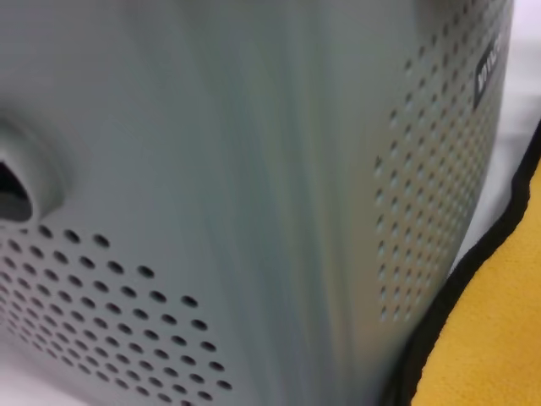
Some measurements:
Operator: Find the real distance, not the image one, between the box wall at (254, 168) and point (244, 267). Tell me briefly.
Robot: Best guess: 2.8 cm.
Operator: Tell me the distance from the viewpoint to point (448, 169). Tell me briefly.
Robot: Approximately 20.7 cm.
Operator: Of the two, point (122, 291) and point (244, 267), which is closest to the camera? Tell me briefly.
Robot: Point (244, 267), I think.
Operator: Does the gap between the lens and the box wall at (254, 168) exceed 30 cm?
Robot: No.
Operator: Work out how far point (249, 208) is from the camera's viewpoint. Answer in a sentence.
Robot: It's 11.7 cm away.
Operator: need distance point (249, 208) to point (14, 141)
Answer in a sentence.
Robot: It comes to 5.7 cm.
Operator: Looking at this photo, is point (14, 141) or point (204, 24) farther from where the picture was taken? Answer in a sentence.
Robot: It's point (14, 141).
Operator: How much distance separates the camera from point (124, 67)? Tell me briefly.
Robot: Looks like 10.1 cm.
